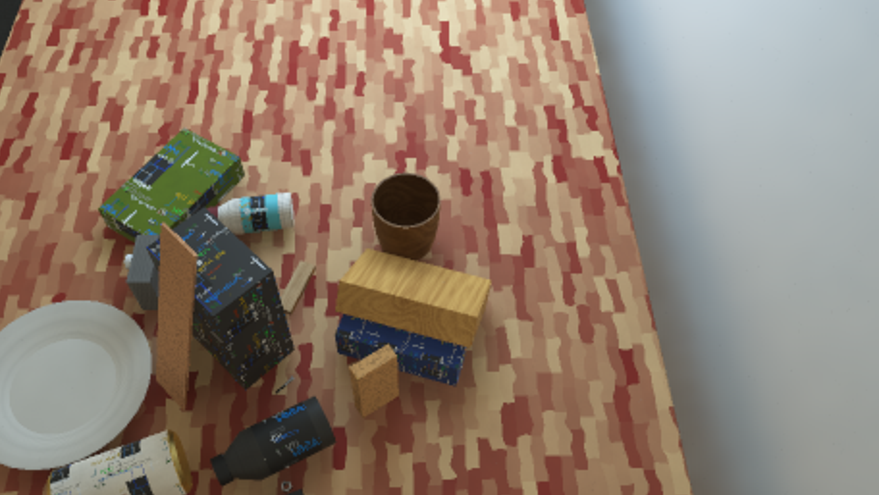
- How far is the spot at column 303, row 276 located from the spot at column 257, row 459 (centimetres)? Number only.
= 24.2
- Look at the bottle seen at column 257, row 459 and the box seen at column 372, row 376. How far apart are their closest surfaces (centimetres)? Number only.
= 3.7
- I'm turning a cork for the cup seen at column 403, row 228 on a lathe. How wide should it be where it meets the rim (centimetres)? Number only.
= 7.6
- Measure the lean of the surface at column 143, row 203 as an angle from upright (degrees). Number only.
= 90
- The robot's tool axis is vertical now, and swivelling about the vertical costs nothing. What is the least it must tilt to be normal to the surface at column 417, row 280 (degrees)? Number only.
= 34
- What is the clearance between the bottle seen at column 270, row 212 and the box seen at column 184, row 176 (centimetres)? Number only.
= 1.2
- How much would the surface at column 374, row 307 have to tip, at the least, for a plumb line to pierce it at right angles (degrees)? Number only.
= 56
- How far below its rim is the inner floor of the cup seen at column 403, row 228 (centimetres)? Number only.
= 8.0
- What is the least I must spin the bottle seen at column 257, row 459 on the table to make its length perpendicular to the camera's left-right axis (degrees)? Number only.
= 59
